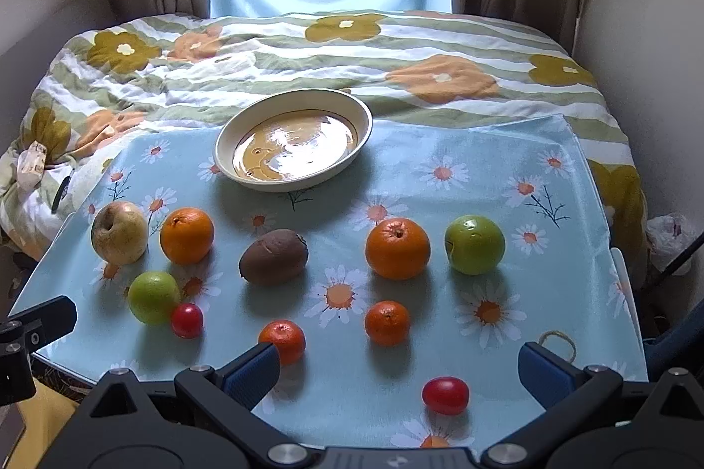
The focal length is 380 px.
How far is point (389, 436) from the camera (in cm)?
26.0
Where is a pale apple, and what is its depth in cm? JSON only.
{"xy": [120, 230], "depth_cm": 31.3}
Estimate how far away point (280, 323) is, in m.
0.289
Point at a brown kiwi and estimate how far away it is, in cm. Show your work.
Position in the image: (275, 257)
Edges: (261, 237), (285, 281)
Span in pixels = √((285 − 261)² + (281 − 237)²) = 50 px
Physical span ≈ 4.6 cm
Depth = focal length × physical span ÷ span in pixels = 380 × 4.6 ÷ 50 = 35.0 cm
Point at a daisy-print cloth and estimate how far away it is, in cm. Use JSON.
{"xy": [354, 391], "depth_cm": 28.3}
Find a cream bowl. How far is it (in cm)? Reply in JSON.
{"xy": [328, 101], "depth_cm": 47.9}
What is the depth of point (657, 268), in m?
0.714
